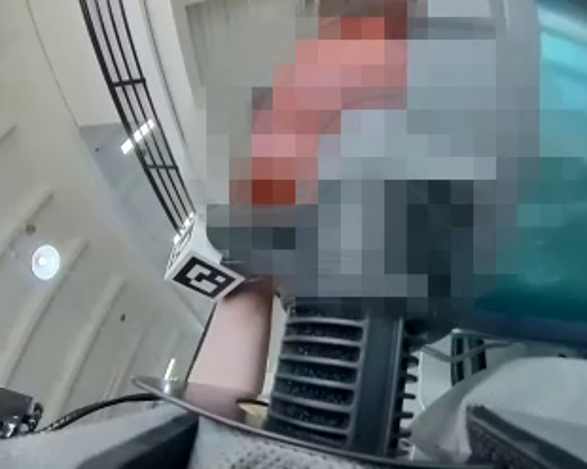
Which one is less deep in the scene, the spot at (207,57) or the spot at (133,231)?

The spot at (207,57) is closer to the camera.

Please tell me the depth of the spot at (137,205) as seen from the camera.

About 6.13 m from the camera.

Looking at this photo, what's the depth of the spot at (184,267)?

Maybe 0.31 m.

